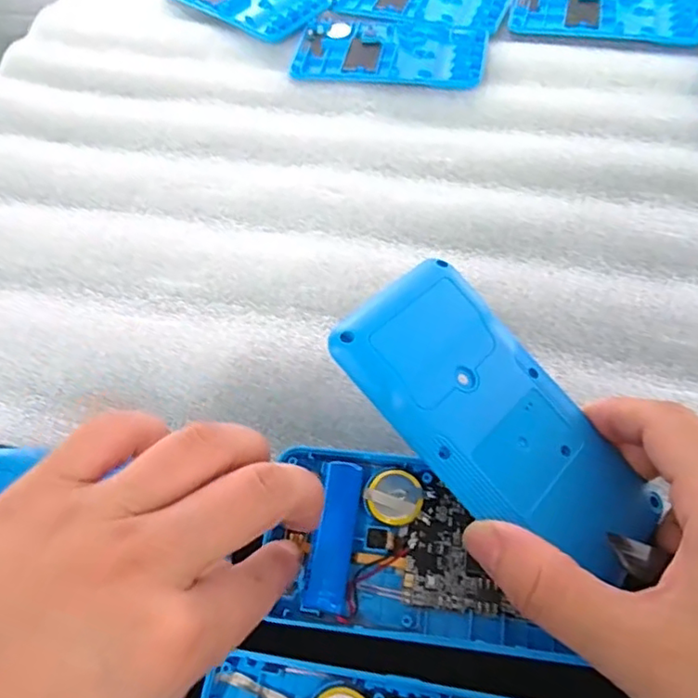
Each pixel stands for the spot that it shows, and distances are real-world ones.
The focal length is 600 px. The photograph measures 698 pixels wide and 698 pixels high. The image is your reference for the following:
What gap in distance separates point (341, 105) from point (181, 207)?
11.8 cm

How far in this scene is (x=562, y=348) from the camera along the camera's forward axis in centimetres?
26.8

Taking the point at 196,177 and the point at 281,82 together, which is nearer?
the point at 196,177

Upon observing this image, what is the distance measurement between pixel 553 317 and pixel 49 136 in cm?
30.7

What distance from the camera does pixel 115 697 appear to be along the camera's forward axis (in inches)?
4.90

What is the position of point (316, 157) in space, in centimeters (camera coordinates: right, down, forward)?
(-1.9, -10.8, 34.4)

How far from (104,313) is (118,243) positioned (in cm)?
4.5

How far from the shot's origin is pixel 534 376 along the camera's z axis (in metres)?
0.210

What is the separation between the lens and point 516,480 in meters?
0.189

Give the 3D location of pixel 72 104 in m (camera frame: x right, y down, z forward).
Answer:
(-0.174, -0.153, 0.381)

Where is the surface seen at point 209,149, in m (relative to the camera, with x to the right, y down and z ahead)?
(-0.081, -0.115, 0.352)

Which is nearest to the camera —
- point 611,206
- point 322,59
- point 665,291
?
point 665,291

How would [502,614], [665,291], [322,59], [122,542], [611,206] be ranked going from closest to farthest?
[122,542] < [502,614] < [665,291] < [611,206] < [322,59]

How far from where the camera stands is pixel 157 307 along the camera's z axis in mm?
290

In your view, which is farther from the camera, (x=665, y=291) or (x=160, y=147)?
(x=160, y=147)

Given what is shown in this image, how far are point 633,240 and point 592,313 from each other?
0.054m

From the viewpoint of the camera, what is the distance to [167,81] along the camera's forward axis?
0.393 m

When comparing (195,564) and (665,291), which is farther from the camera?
(665,291)

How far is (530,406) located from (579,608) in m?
0.070

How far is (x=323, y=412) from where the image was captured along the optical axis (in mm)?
253

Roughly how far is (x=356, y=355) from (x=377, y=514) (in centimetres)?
6.4

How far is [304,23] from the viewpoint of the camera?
1.334ft

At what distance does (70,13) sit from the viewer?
1.399 ft
